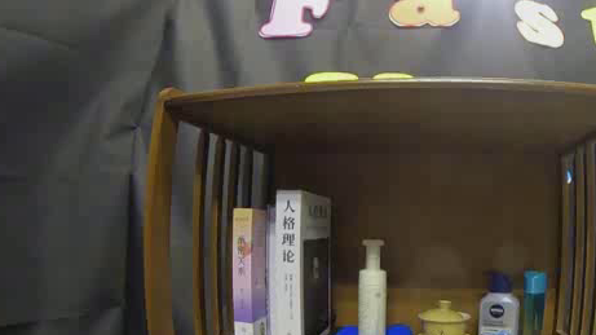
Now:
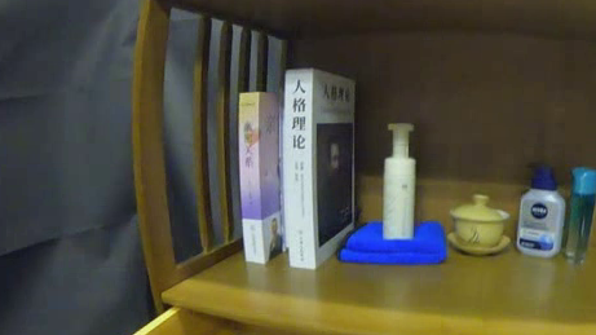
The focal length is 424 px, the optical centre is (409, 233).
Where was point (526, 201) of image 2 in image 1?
[485, 303]
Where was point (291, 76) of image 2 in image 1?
[281, 196]
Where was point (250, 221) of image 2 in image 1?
[241, 324]
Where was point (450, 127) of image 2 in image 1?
[415, 235]
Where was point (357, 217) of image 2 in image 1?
[334, 321]
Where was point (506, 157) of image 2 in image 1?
[465, 259]
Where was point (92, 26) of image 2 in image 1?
[79, 114]
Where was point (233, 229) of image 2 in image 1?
[224, 328]
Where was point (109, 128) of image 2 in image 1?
[90, 220]
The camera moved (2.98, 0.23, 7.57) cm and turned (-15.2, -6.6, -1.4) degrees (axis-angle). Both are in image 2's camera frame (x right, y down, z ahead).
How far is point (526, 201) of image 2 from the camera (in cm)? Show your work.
Match in image 1: (485, 303)
Lens distortion: too large to triangulate
Estimated depth ≈ 54.9 cm
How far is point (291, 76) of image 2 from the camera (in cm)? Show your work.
Match in image 1: (281, 196)
Lens distortion: too large to triangulate
Estimated depth ≈ 44.0 cm
